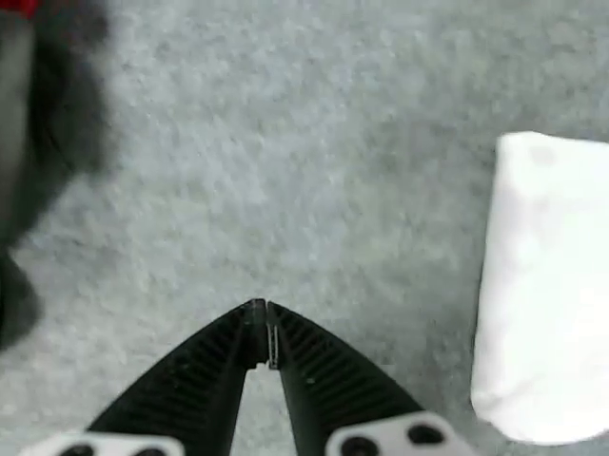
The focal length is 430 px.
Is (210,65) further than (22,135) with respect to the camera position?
Yes

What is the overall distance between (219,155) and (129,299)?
8.1cm

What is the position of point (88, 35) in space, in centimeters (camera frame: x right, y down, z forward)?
(-8.5, -7.8, 18.0)

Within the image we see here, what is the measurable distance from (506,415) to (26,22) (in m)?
0.278

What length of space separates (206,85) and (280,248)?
80 millimetres

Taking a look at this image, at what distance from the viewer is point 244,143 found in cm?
19.3

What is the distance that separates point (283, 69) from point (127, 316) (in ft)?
0.445

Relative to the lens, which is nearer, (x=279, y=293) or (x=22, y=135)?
(x=22, y=135)

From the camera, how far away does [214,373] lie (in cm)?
9.4

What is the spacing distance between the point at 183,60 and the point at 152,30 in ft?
0.054

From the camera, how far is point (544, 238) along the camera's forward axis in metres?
0.210

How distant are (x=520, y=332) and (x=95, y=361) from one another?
0.212m

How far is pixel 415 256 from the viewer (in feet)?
0.684

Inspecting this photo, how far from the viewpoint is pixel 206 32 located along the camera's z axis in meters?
0.182

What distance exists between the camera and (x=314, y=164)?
19.6cm

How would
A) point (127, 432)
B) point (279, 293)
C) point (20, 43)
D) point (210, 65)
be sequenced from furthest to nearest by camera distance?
point (279, 293) → point (210, 65) → point (20, 43) → point (127, 432)

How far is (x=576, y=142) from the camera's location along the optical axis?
7.86 inches

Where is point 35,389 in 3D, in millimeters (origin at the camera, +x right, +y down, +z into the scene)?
(-128, 82, 215)

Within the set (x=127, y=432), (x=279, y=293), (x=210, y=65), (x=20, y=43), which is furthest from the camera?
(x=279, y=293)

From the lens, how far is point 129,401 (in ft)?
0.277

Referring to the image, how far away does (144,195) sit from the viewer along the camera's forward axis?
0.195 meters

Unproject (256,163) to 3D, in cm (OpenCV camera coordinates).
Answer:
(-1.7, -2.7, 19.5)

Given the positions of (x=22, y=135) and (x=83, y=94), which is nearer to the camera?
(x=22, y=135)
